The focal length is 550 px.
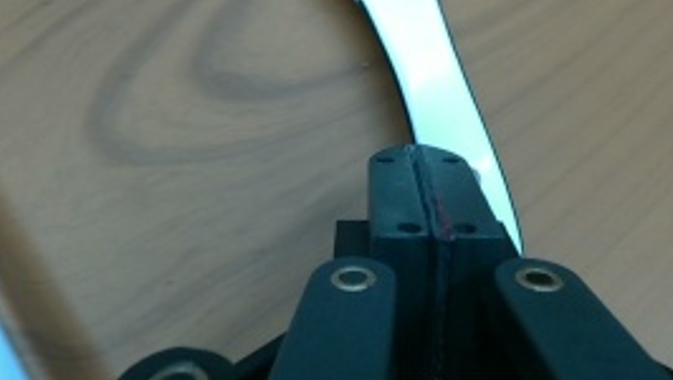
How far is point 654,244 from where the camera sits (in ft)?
0.38

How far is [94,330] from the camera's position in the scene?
0.355 ft

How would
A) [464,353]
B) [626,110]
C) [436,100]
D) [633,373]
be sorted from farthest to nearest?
[626,110] > [436,100] > [464,353] > [633,373]

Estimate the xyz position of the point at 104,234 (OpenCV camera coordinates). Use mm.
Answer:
(-48, 9, 116)

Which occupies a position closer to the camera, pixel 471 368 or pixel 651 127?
pixel 471 368

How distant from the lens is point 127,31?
136 millimetres

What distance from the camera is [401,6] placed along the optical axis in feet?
0.40

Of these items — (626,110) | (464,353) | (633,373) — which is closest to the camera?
(633,373)

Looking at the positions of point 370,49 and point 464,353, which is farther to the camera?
point 370,49

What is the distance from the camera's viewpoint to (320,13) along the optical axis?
13.9cm

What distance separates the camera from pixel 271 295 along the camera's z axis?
0.11m

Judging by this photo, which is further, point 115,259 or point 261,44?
point 261,44

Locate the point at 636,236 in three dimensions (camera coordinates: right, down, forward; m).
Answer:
(0.066, 0.010, 0.117)

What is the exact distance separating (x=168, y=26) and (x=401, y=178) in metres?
0.08

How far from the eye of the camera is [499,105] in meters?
0.13

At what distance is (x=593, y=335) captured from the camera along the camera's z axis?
60mm

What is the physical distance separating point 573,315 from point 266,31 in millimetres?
102

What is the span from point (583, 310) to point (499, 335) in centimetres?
1.1

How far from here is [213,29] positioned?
137mm

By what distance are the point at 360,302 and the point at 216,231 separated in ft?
0.19

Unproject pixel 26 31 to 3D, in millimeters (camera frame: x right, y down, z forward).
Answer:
(-76, -39, 136)

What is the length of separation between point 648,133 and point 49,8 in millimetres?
151

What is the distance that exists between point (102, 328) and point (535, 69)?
0.370 feet
